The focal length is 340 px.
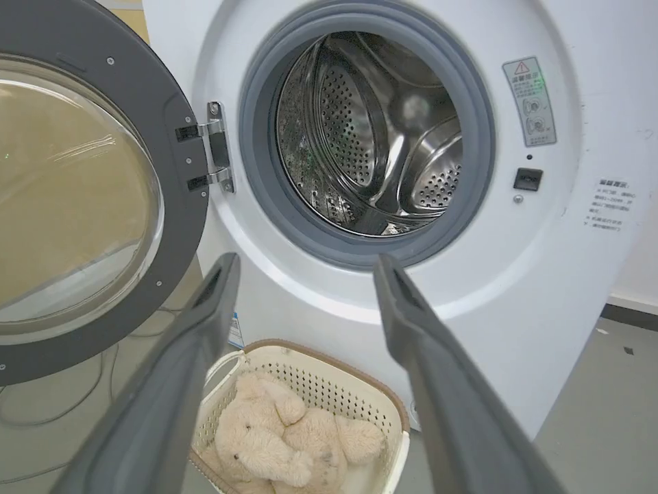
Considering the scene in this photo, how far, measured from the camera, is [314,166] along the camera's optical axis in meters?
0.848

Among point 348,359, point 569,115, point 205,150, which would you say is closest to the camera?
point 569,115

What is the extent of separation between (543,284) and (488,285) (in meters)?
0.059

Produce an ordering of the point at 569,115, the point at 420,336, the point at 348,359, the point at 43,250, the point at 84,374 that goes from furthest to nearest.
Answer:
1. the point at 84,374
2. the point at 348,359
3. the point at 43,250
4. the point at 569,115
5. the point at 420,336

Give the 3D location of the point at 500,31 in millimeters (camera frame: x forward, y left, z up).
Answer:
(306, -154, 193)

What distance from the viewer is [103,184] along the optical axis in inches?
14.76

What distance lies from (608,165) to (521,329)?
20.3cm

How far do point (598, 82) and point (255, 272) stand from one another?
50.2cm

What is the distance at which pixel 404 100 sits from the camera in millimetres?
734

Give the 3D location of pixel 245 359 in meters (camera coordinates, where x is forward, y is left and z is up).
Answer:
(0.586, 0.148, -0.201)

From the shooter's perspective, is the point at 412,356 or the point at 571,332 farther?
the point at 571,332

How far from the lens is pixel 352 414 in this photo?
58.4 centimetres

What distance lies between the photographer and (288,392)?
0.561m

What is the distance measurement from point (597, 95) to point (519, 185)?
0.099m

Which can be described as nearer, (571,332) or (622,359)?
(571,332)

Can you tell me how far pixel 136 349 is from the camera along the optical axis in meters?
0.793

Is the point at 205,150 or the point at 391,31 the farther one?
the point at 205,150

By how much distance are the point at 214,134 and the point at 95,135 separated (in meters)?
0.172

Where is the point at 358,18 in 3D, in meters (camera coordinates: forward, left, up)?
(0.346, -0.031, 0.237)

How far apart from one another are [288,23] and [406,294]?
0.415 m

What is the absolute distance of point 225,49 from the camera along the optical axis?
1.440 feet

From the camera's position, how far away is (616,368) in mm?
744

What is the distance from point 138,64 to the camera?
0.377 metres
